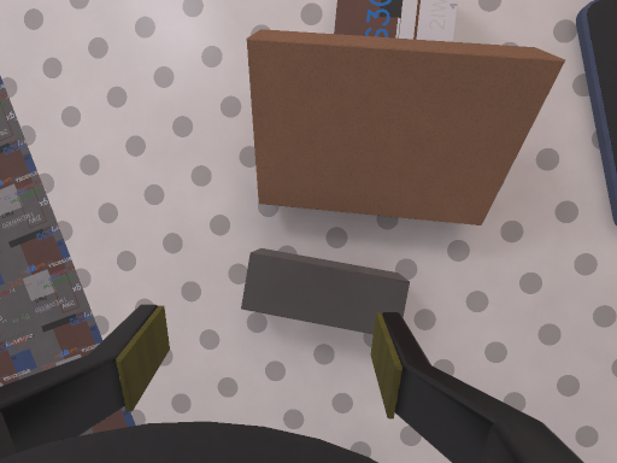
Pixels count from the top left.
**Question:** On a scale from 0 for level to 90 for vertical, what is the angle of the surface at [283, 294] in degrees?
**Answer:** 0

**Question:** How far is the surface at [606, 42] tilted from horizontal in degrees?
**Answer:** 0

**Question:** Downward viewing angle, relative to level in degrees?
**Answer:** 86

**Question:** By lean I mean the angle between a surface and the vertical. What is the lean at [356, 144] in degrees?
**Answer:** 52

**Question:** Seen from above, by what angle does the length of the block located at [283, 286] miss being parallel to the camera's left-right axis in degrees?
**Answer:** 10

